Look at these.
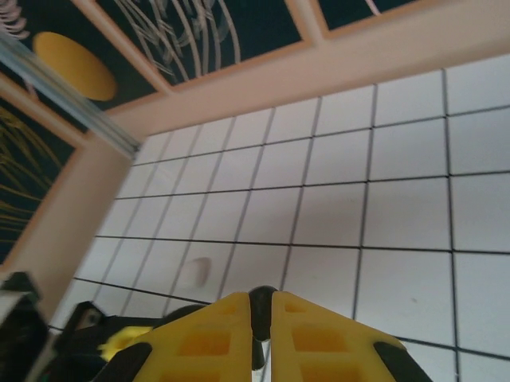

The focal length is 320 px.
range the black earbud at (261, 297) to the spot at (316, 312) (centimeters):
2
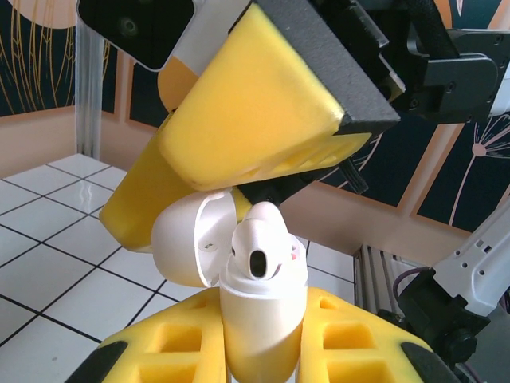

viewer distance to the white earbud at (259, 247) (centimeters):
7
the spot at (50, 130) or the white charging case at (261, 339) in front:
white charging case at (261, 339)
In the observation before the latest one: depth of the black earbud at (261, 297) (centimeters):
9
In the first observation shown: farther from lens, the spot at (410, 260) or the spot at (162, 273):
spot at (162, 273)
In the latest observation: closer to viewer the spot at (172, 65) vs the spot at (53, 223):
spot at (53, 223)
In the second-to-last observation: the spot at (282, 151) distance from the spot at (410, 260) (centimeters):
28
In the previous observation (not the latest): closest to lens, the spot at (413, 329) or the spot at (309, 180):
spot at (413, 329)
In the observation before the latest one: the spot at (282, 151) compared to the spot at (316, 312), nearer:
spot at (316, 312)
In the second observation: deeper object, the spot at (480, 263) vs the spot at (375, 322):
spot at (480, 263)
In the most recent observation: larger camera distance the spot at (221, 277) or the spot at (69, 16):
spot at (69, 16)
